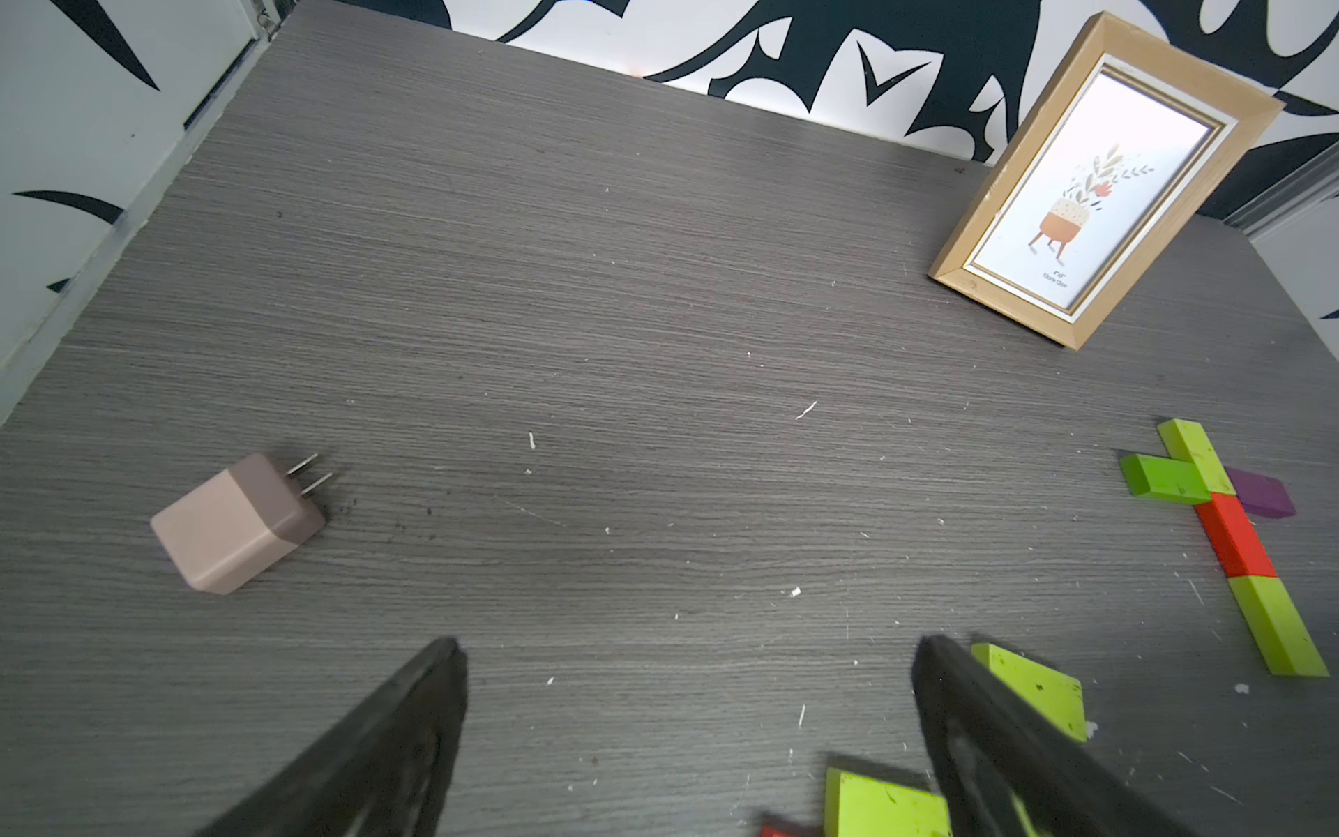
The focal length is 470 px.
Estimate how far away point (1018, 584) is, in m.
0.303
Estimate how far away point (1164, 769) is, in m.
0.272
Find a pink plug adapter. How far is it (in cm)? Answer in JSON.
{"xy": [248, 515], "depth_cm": 20.7}
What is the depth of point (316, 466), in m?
0.245
